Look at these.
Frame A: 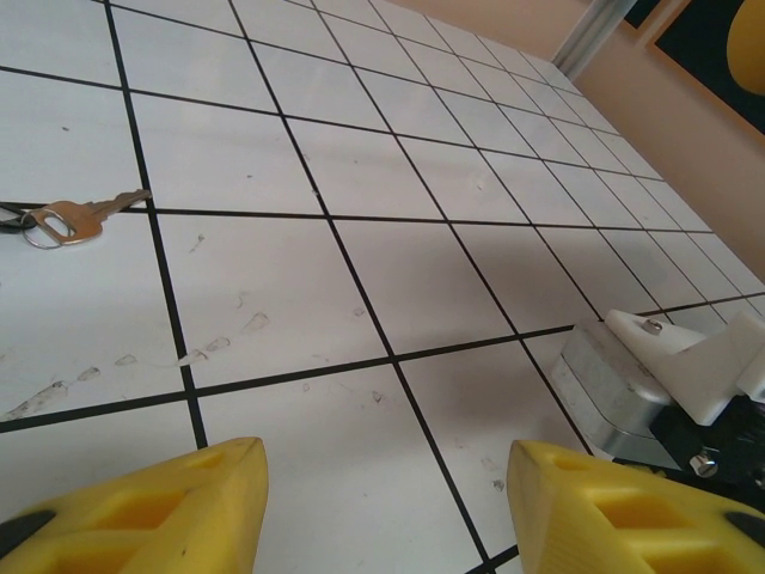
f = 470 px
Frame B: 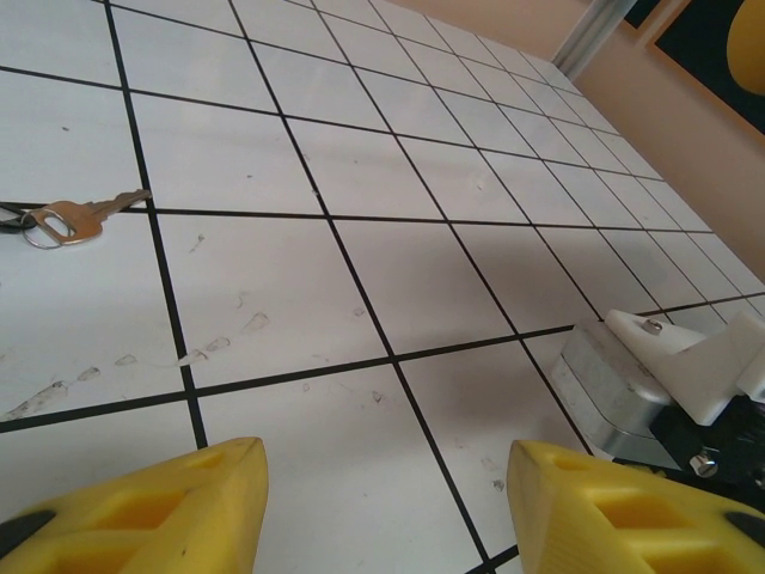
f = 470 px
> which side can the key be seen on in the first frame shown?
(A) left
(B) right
(A) left
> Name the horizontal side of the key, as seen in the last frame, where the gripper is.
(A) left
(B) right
(B) right
